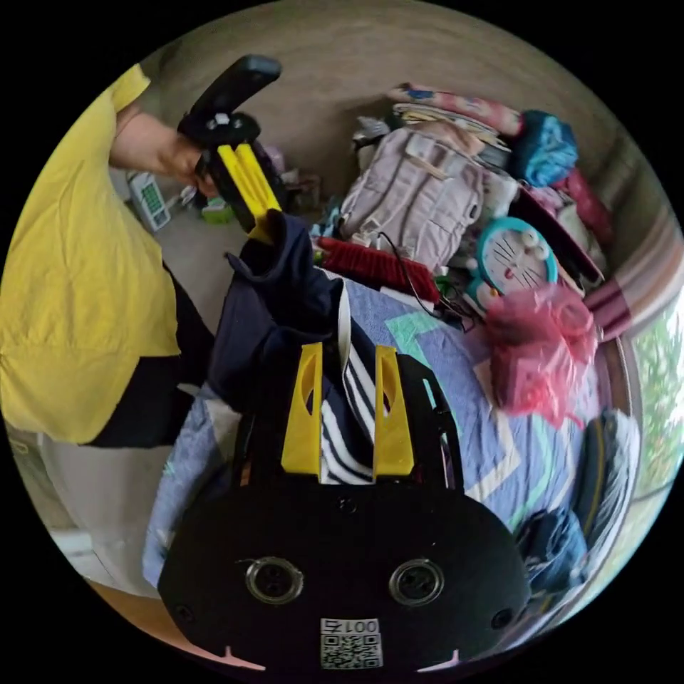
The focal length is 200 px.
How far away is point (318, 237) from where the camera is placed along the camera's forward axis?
0.51m
